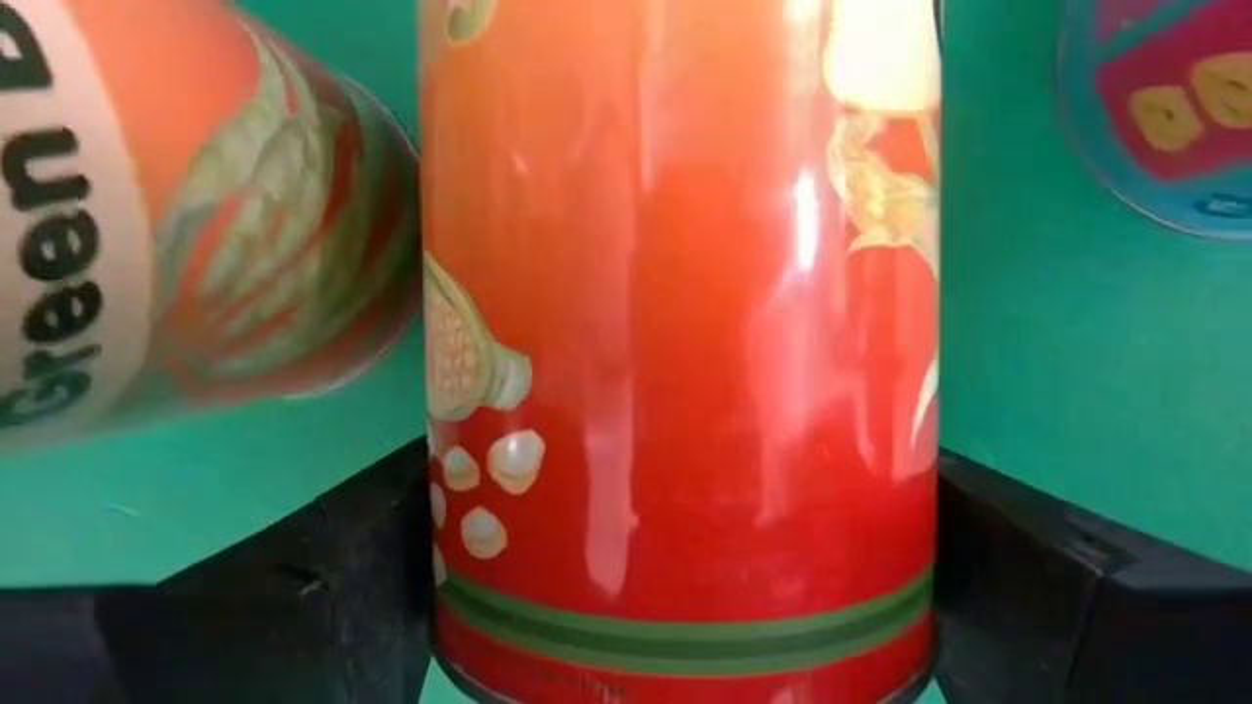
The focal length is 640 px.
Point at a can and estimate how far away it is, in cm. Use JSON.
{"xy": [679, 147], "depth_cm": 6.1}
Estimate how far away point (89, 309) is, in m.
0.053
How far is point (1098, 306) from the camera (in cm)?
11.9
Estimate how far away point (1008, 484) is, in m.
0.080
